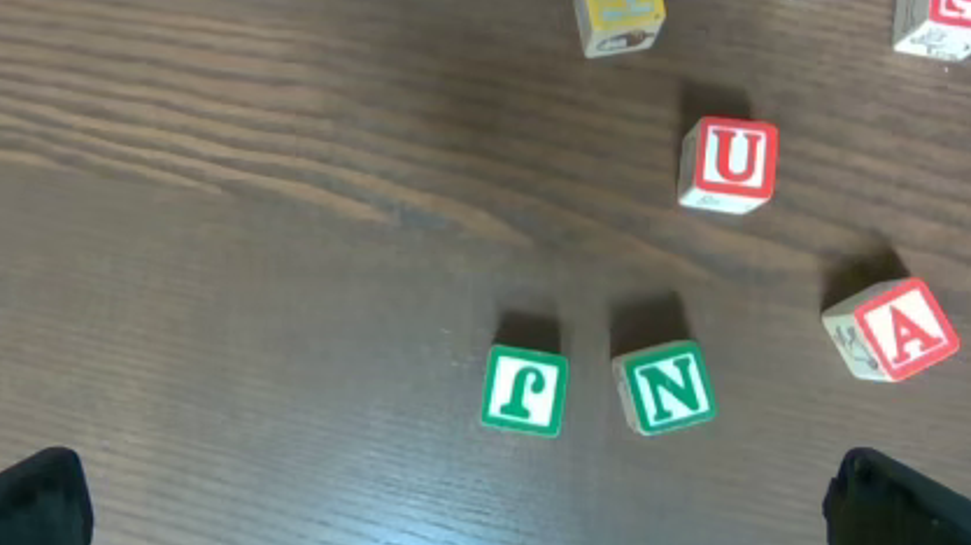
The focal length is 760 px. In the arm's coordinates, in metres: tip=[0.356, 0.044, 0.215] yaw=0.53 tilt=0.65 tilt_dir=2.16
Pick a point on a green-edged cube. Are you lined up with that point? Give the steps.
Green-edged cube: pixel (525, 373)
Spot straight below the gripper: (473, 412)
Gap right in the picture ≈ 0.020 m
Gap up in the picture ≈ 0.016 m
Picture right, in the arm's axes = (cos(yaw), sin(yaw)) = (cos(0.53), sin(0.53)) = (0.863, 0.506)
Picture up, in the arm's axes = (-sin(yaw), cos(yaw)) = (-0.506, 0.863)
Move = gap right * picture right + gap up * picture up = 0.020 * (0.863, 0.506) + 0.016 * (-0.506, 0.863) = (0.009, 0.024) m
Goal = tip + move = (0.356, 0.044) + (0.009, 0.024) = (0.365, 0.068) m
Length of the move = sqrt(0.009^2 + 0.024^2) = 0.026 m
Lined up (within 0.02 m)? 0.026 >= 0.02, so no
